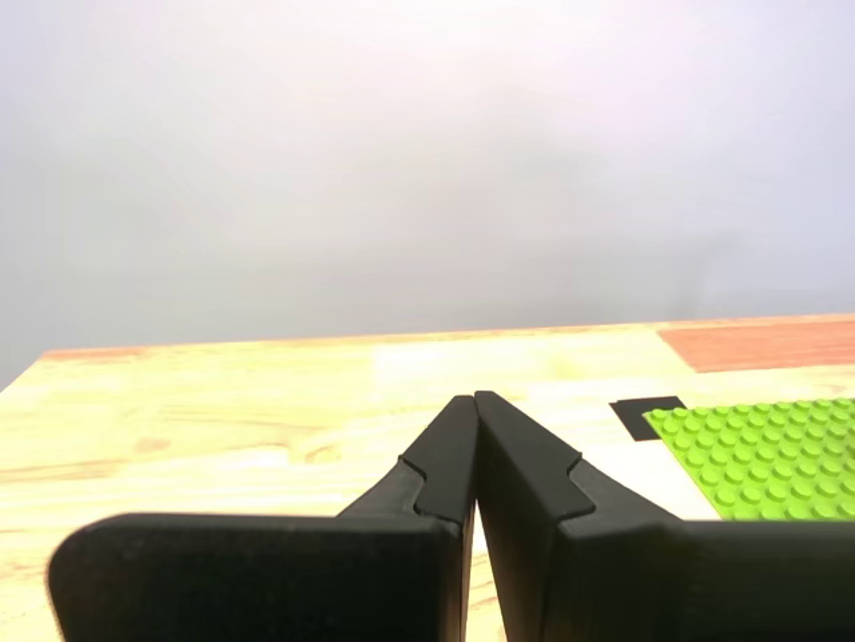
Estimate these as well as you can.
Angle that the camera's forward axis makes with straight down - 65 deg
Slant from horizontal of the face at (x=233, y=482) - 0 deg
